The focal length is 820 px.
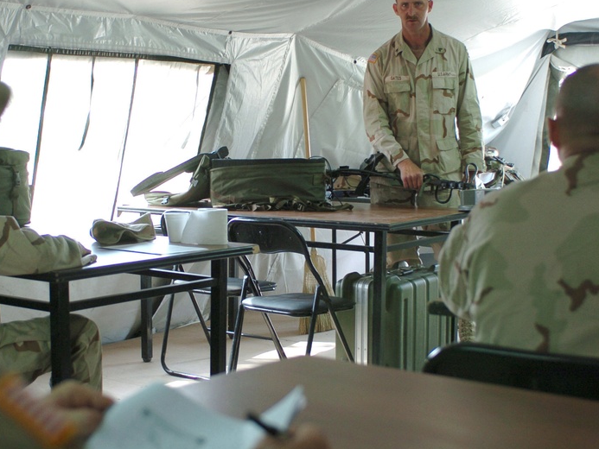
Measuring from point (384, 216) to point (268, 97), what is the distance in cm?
288

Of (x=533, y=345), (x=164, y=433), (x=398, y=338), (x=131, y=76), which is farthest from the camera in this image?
(x=131, y=76)

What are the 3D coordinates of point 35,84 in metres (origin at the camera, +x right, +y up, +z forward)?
(-1.57, 0.84, 4.83)

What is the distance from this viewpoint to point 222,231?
3169 mm

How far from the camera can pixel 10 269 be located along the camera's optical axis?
248 cm

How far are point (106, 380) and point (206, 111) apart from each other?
2.40 metres

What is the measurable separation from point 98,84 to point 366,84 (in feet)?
5.74

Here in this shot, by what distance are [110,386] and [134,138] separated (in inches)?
75.7

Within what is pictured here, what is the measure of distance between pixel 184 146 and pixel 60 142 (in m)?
1.13

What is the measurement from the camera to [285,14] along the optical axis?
6064 millimetres

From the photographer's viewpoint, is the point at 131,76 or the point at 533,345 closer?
the point at 533,345

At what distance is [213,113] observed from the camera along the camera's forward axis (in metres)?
6.14

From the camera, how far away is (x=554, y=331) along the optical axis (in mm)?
1615

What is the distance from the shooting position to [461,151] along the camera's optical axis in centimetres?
468

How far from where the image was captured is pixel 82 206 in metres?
5.30

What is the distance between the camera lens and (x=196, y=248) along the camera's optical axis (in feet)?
10.0

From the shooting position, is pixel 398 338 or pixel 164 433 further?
pixel 398 338

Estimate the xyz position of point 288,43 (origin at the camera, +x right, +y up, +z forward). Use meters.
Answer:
(-0.09, 1.43, 6.52)

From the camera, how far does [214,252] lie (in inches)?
117

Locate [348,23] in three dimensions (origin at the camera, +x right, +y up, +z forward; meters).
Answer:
(0.40, 1.62, 6.71)

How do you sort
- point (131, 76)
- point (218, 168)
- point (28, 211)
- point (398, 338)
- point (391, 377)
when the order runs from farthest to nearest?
point (131, 76) > point (218, 168) > point (398, 338) > point (28, 211) > point (391, 377)

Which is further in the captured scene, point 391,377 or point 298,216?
point 298,216

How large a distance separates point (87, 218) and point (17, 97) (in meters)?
0.99
